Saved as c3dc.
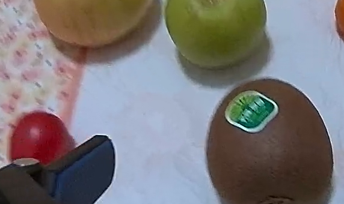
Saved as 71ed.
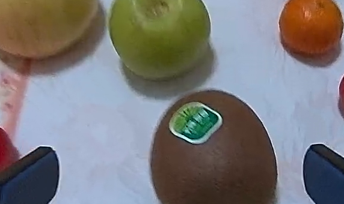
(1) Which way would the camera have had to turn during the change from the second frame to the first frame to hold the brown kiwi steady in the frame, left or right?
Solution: right
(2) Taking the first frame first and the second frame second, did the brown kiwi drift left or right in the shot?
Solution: left
